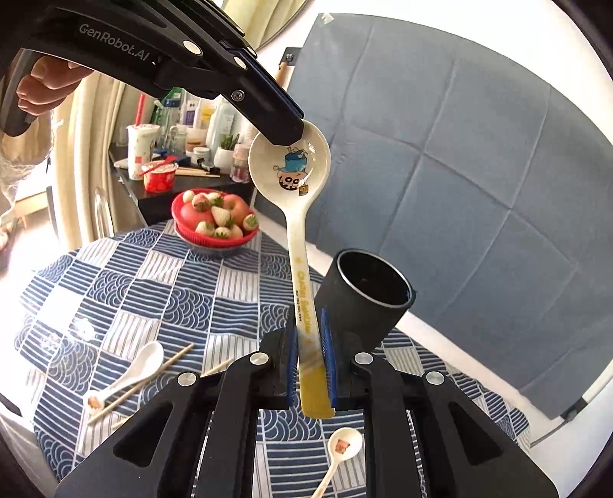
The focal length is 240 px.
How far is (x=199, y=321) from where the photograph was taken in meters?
0.314

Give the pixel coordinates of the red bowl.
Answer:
(213, 242)

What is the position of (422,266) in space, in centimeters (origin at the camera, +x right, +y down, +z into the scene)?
(24.1, 2.3, 44.3)

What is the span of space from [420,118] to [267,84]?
1.357 ft

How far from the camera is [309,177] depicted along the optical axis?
0.115 metres

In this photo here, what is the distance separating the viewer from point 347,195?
50.3cm

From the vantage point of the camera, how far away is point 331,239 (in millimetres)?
561

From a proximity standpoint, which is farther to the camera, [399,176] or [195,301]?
[399,176]

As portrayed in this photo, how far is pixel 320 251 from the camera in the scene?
1.923 ft

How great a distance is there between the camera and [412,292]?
256 mm

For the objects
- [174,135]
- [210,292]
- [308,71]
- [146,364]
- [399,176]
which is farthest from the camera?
[174,135]

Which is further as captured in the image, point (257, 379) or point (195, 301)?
point (195, 301)

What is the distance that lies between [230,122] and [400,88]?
50.5cm

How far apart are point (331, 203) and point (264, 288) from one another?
0.818ft

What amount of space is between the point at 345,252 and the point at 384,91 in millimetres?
367

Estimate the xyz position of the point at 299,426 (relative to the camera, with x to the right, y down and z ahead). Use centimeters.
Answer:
(-0.7, 20.9, 23.2)

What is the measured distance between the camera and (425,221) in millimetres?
415

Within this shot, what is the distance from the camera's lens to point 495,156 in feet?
0.973

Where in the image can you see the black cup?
(367, 295)
